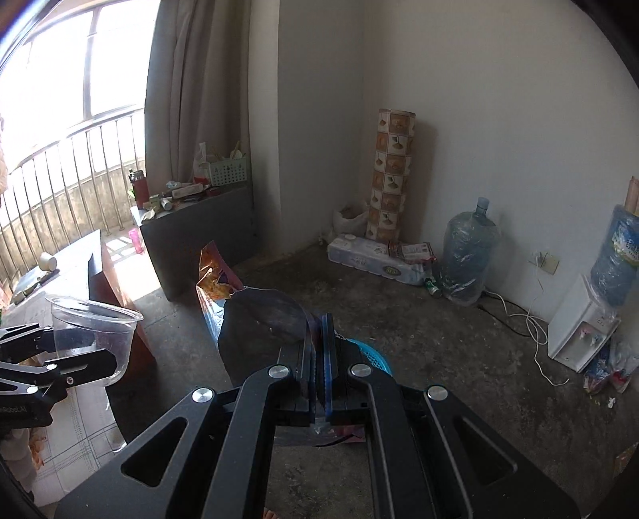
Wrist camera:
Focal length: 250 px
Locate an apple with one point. This image doesn't seem to have an apple in it.
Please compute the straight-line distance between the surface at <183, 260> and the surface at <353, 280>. Around 81.6 cm.
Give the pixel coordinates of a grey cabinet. <199, 240>
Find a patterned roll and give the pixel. <391, 176>
